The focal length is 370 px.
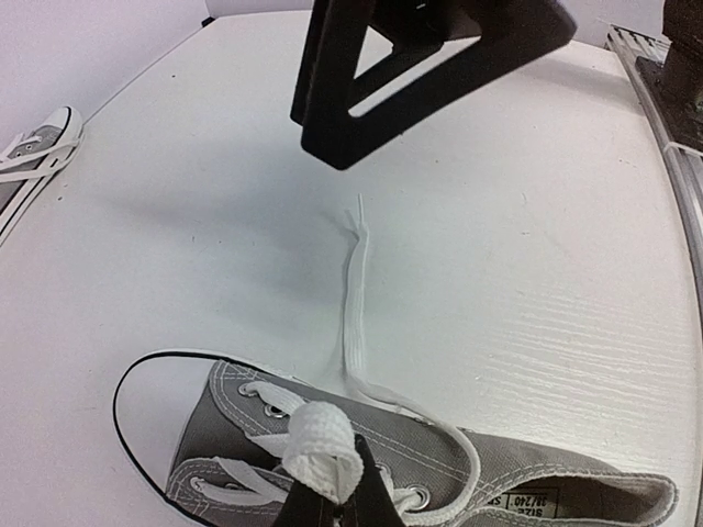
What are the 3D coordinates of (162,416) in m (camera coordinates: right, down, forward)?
(-0.082, 0.073, 0.146)

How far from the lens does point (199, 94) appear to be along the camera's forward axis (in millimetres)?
404

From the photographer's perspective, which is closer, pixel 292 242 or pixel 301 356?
pixel 301 356

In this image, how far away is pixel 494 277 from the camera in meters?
0.217

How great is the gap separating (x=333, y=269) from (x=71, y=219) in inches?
10.89

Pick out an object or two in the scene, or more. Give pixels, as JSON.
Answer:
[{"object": "folded lace", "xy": [320, 450]}]

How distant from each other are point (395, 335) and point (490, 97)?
0.879 feet

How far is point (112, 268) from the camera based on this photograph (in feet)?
0.851

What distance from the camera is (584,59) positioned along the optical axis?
0.378 metres

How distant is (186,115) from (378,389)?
1.164 feet

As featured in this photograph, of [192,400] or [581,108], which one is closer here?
[192,400]

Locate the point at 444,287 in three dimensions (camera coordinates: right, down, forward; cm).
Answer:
(6.1, 1.8, 21.8)

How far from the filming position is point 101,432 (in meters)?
0.183

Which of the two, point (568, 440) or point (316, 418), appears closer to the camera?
point (316, 418)

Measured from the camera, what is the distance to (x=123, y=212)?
0.972ft

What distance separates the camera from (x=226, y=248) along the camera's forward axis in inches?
10.06

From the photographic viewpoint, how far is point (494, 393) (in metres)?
0.177

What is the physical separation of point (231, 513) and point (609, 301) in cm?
24.0
